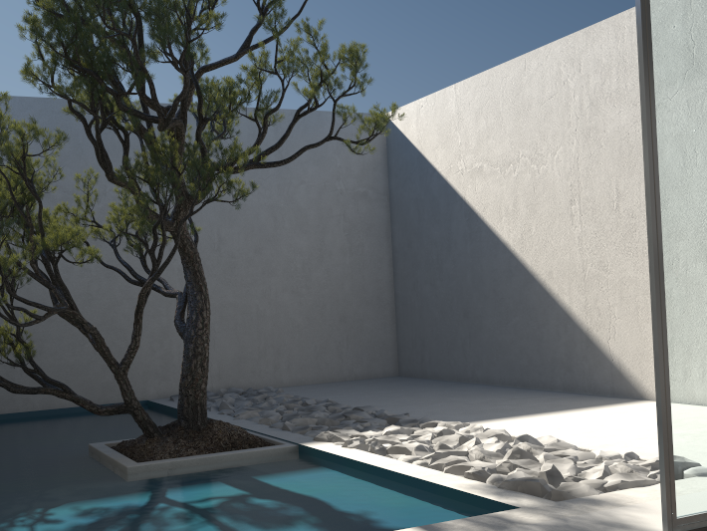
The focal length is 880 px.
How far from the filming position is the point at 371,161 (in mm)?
9256

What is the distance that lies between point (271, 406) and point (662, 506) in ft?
14.0

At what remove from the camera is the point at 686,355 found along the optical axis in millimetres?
2971

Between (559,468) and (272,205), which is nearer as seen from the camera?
(559,468)

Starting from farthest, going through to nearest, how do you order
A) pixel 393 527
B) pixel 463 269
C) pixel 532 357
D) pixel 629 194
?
pixel 463 269
pixel 532 357
pixel 629 194
pixel 393 527

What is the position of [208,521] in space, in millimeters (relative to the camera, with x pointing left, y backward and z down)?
(582, -3474, 1030)

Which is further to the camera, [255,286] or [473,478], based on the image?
[255,286]

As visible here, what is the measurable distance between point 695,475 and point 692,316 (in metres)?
0.53

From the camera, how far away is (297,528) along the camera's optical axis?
331cm

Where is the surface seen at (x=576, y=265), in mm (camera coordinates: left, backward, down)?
(-1711, -6933, 4)

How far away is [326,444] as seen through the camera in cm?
497

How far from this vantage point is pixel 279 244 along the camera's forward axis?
28.5 feet

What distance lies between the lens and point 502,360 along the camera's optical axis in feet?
25.4

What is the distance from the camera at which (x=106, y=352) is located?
4.90 metres

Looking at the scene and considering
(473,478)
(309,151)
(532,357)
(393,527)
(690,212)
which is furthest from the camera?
(309,151)

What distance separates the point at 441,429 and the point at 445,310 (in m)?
3.29

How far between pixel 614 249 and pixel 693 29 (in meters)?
3.66

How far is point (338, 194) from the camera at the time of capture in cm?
905

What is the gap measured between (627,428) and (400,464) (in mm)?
1553

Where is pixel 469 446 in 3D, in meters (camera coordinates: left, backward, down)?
(-0.60, -4.54, 0.93)

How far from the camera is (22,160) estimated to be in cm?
423

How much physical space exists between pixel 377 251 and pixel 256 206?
4.66 ft
